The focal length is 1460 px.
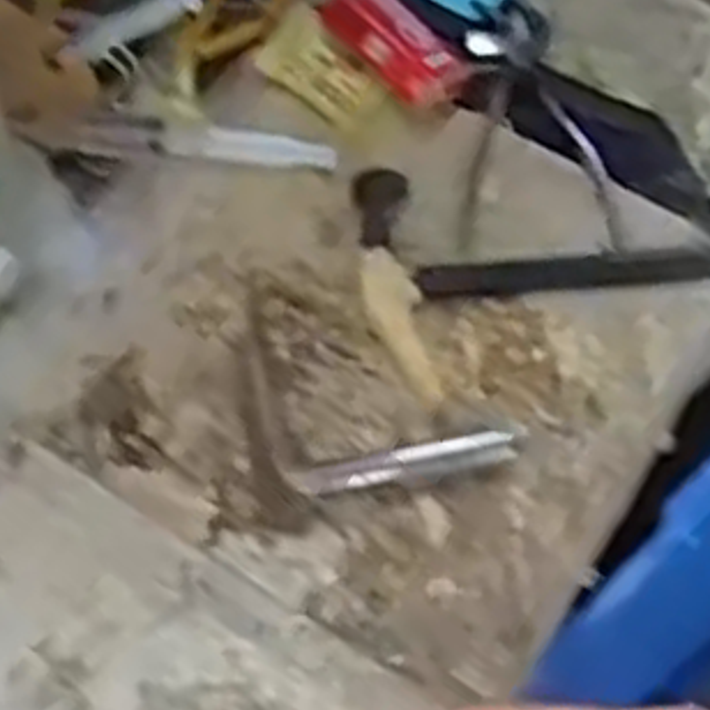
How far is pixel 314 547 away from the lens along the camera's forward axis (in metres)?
0.753

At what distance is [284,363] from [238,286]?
0.053 meters

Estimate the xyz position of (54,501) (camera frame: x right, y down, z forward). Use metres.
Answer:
(-0.156, 0.075, 0.757)

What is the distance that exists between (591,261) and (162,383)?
0.817 feet

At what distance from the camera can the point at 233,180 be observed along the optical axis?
2.758 ft

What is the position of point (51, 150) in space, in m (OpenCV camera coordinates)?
(-0.171, -0.115, 0.814)

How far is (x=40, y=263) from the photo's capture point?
0.810 m

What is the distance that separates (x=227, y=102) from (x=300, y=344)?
0.578 feet

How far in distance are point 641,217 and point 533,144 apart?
0.252ft

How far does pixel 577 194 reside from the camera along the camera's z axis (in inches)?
33.34

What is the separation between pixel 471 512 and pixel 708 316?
0.195 meters

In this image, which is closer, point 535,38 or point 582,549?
point 582,549

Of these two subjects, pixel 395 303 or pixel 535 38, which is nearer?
pixel 395 303

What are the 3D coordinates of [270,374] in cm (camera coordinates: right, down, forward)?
(-4.6, 1.0, 79.4)

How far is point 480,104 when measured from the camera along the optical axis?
881 mm

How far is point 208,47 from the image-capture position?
0.878 meters

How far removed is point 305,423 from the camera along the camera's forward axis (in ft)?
2.584

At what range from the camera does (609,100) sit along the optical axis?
877 mm

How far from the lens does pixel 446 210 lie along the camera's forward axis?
0.857 metres

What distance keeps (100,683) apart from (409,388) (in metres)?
0.223
